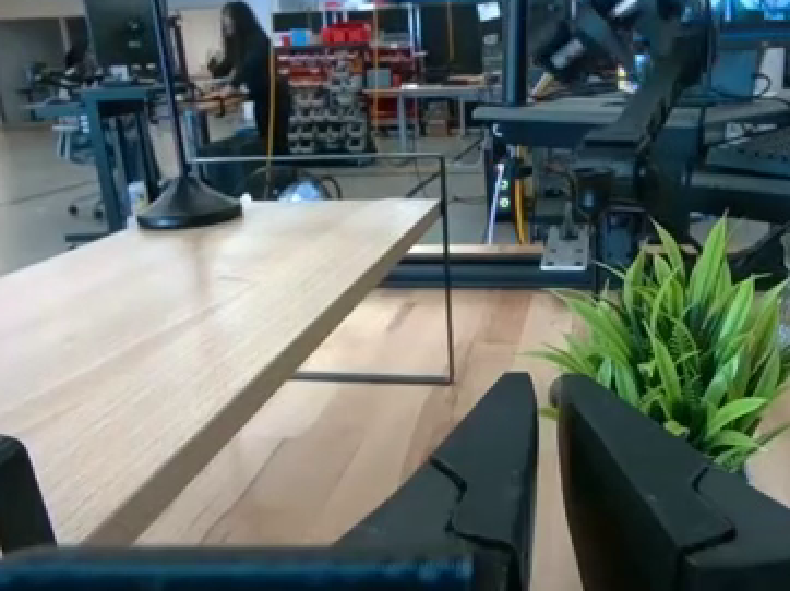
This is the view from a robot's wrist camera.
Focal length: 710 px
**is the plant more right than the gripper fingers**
yes

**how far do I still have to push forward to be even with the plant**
16.6cm

